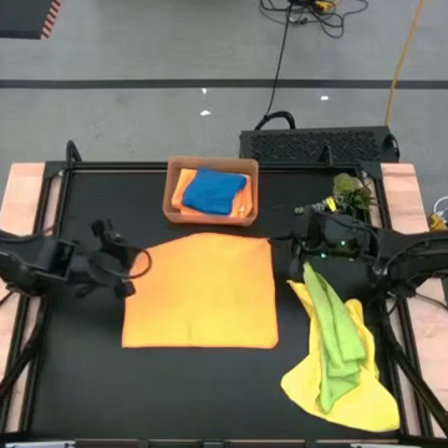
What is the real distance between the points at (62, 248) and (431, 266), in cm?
76.6
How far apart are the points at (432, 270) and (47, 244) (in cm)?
78.9
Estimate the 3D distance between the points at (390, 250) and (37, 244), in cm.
68.8
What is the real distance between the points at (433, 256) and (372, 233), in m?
0.149
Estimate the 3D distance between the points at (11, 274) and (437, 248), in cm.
88.5
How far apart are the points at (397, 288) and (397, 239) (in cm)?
16.5
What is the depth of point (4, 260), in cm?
87.3
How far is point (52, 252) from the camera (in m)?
0.741
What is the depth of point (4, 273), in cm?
88.1
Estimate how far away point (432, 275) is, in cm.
86.4
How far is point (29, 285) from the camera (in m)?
0.904
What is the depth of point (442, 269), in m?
0.828
